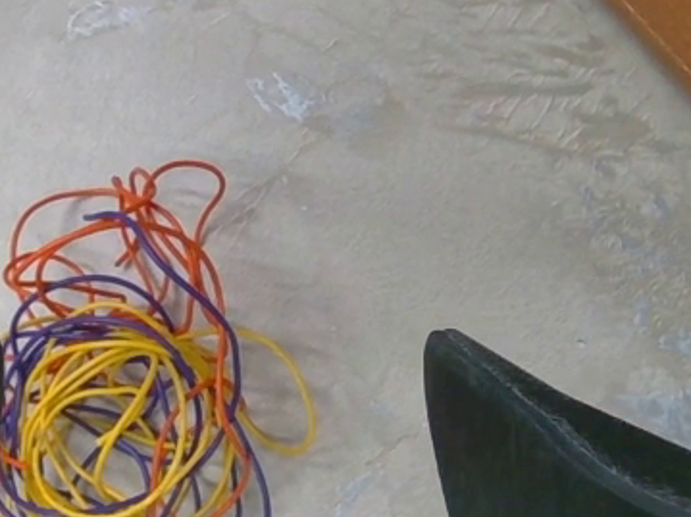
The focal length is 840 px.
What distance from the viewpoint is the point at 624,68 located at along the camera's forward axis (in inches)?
10.92

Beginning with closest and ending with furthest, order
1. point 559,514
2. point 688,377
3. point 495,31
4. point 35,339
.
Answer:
1. point 559,514
2. point 35,339
3. point 688,377
4. point 495,31

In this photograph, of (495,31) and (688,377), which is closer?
(688,377)

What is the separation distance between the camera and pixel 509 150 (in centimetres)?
27.7

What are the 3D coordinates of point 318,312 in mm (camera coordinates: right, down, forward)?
(-10, 17, 274)

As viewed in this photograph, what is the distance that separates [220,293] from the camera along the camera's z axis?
0.251m

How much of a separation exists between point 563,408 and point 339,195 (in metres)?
0.179

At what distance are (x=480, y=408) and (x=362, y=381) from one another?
148 millimetres

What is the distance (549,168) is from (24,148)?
0.182 m

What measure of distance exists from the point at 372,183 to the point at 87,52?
11.6 centimetres

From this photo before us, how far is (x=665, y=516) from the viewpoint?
7.5 cm

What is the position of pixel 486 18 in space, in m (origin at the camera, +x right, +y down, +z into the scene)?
(0.045, -0.079, 0.285)

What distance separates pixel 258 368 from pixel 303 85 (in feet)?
0.318

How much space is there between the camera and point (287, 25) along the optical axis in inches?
11.45

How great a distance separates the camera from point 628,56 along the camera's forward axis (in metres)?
0.278

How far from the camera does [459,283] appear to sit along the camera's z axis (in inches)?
10.69

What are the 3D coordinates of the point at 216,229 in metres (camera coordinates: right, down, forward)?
(-0.045, -0.010, 0.282)

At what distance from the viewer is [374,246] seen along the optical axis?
0.276 m

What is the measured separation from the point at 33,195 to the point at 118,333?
0.267ft

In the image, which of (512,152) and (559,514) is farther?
(512,152)

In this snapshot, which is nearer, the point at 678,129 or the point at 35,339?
the point at 35,339

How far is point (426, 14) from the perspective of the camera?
287mm

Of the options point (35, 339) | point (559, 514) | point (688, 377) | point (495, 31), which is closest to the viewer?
point (559, 514)
